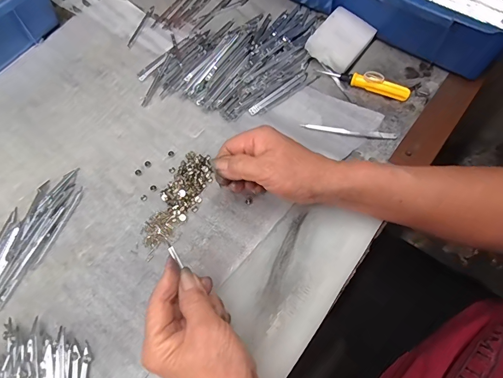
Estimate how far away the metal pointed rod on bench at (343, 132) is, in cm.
40.3
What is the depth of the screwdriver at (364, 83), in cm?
42.6
